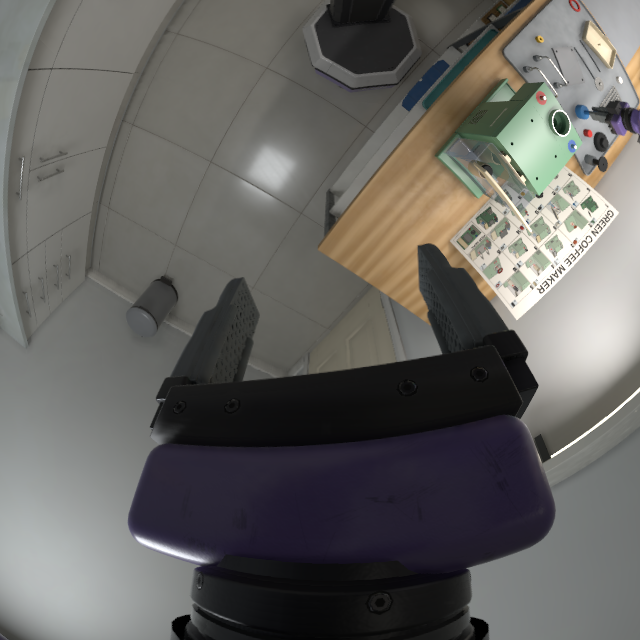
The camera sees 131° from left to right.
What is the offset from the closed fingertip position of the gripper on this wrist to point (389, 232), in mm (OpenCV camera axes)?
(187, -223, 585)

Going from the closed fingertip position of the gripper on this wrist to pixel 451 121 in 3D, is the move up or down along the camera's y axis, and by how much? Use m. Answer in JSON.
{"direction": "up", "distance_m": 0.482}

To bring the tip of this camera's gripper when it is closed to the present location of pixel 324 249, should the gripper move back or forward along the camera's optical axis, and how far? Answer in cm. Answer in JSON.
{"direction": "forward", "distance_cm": 62.6}

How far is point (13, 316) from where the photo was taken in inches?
33.97

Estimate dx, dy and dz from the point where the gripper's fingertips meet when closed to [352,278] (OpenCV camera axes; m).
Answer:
(0.198, -0.241, 1.589)

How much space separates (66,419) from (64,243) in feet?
3.37

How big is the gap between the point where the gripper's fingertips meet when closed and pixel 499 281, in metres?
0.66

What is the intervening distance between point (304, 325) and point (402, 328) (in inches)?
34.46

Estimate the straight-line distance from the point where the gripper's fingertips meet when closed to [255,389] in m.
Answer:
0.09

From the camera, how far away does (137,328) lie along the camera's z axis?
1552 mm

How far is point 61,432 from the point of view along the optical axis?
37.51 inches

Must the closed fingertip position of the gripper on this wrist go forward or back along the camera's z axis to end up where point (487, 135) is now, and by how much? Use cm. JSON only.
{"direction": "forward", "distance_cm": 25.3}

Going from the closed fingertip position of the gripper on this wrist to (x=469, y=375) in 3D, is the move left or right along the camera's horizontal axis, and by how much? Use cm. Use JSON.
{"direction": "right", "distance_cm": 2.8}

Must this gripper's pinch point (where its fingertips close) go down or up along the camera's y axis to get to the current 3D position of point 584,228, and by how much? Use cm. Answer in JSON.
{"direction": "up", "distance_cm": 20.5}

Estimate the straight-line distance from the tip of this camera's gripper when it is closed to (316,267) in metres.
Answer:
1.58

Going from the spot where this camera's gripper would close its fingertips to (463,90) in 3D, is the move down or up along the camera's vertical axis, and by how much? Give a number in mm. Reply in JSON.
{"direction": "up", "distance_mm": 556}

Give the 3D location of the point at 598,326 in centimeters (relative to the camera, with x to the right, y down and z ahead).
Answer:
(71.8, 1.7, 46.4)

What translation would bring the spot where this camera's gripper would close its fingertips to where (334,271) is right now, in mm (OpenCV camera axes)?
(83, -280, 1563)

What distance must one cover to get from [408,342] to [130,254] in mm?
1891

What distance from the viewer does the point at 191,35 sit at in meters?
0.80
